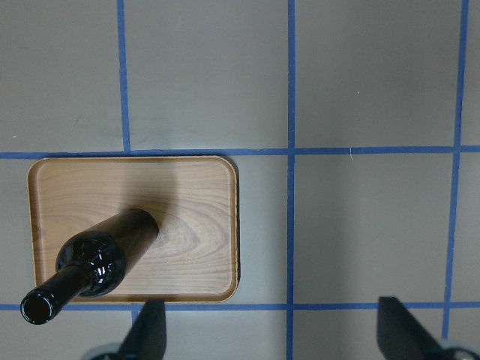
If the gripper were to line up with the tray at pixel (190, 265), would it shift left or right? left
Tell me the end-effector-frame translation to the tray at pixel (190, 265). 0.091m to the left; 0.111m down; 0.363m forward
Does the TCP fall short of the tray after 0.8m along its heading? no
